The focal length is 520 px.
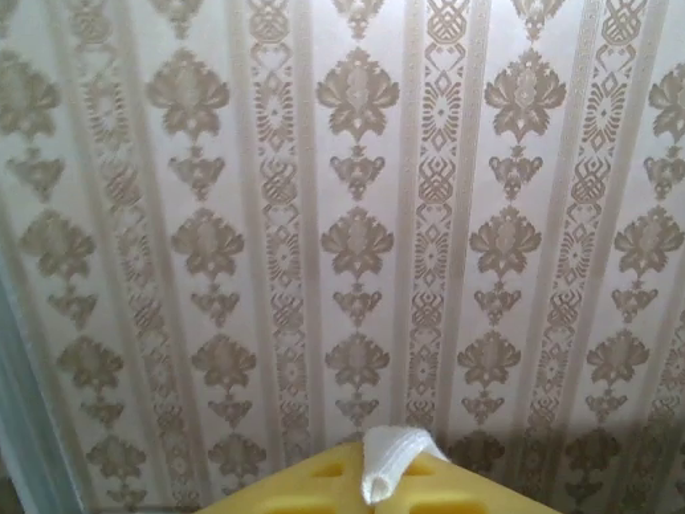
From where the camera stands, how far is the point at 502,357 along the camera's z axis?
1.780ft

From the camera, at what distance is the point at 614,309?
51.8cm

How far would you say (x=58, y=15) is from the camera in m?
0.41

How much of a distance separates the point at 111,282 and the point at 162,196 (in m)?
0.11

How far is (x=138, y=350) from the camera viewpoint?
54.2 centimetres

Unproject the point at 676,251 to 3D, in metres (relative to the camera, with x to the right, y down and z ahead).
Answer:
(0.327, -0.006, 0.491)

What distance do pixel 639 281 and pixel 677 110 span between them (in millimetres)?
166

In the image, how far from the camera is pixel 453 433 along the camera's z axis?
586 millimetres

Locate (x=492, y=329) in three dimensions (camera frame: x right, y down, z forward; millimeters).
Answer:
(156, 75, 529)

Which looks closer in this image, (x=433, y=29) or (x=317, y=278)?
(x=433, y=29)

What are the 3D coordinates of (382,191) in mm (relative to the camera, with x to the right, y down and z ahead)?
(36, -59, 471)

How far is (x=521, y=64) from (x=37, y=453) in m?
0.63

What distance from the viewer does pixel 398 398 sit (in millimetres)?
565

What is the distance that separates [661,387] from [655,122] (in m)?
0.30

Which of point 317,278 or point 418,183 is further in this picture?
point 317,278

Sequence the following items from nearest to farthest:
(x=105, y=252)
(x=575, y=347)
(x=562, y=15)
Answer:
(x=562, y=15)
(x=105, y=252)
(x=575, y=347)

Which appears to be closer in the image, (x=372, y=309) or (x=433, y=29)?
(x=433, y=29)

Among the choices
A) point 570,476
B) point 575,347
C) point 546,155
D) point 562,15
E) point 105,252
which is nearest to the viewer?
point 562,15

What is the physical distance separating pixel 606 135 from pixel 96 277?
1.612 feet

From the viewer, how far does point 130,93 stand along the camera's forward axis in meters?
0.44

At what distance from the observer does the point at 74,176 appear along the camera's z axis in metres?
0.47

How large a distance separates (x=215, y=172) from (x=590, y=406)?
475 mm

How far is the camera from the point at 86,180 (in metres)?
0.47
